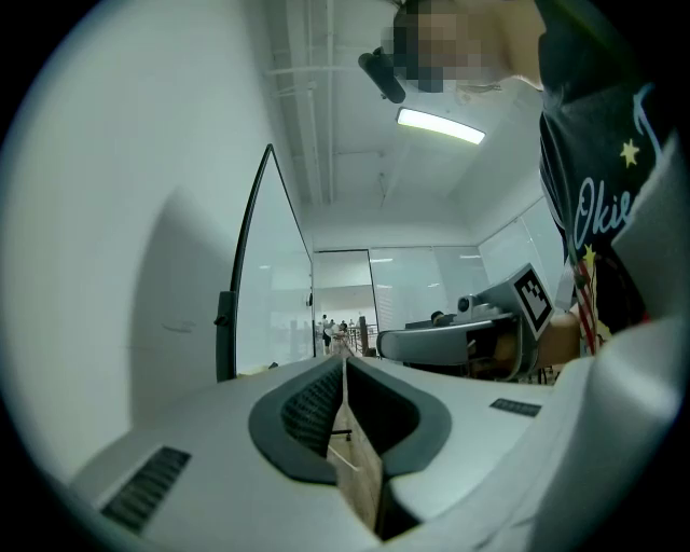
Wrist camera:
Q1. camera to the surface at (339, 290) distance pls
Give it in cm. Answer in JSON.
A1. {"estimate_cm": 247}

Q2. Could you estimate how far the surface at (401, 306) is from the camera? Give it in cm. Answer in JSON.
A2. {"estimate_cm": 212}

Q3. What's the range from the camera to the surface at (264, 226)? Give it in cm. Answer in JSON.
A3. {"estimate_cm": 42}

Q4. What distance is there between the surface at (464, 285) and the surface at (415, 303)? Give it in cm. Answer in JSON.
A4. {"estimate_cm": 94}

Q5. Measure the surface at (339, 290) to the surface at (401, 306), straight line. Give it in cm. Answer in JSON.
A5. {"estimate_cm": 95}

